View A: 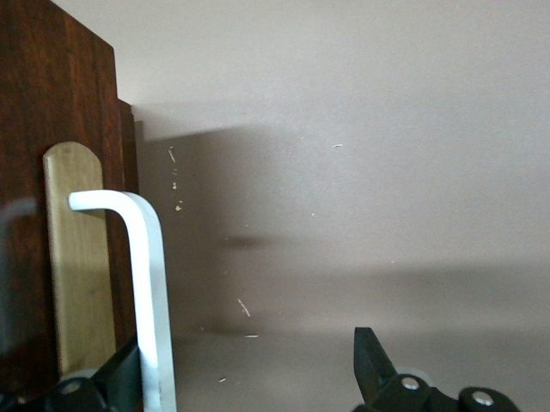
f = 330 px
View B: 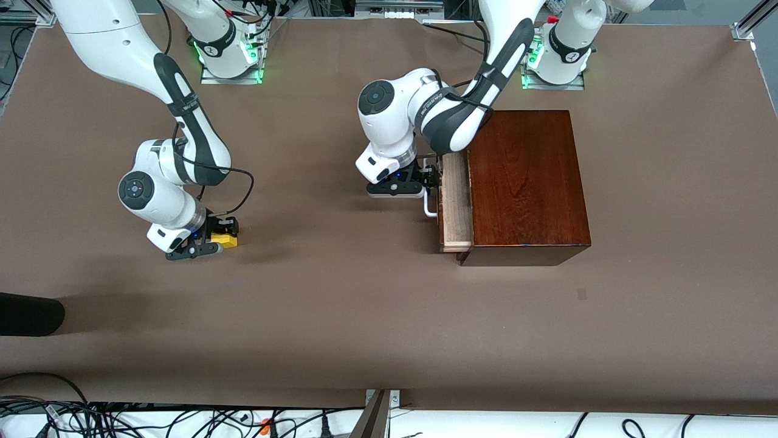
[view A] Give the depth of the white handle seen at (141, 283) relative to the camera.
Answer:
128 millimeters
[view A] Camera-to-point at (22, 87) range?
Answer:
131 millimeters
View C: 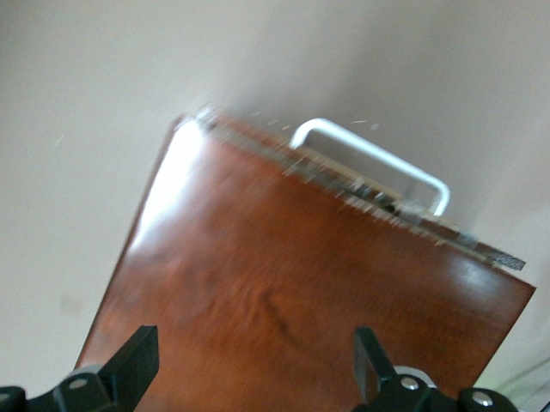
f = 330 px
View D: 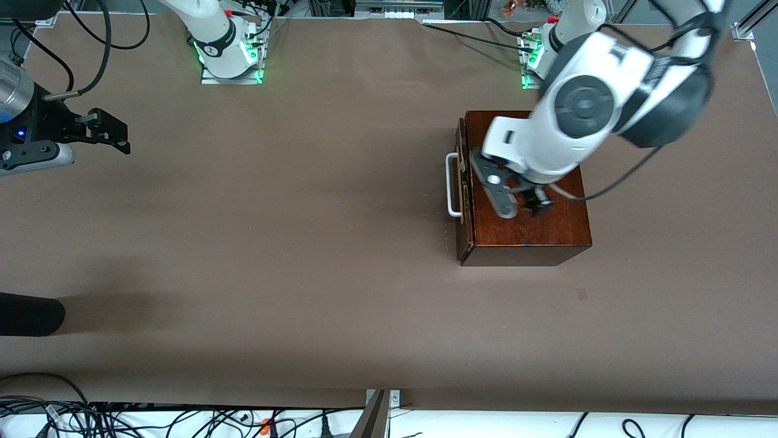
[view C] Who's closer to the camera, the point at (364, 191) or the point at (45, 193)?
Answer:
the point at (364, 191)
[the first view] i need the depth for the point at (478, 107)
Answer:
230 millimeters
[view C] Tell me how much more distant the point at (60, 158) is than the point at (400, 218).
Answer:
153 millimeters
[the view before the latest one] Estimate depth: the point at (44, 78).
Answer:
403 millimeters
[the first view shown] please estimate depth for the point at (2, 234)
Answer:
117 millimeters
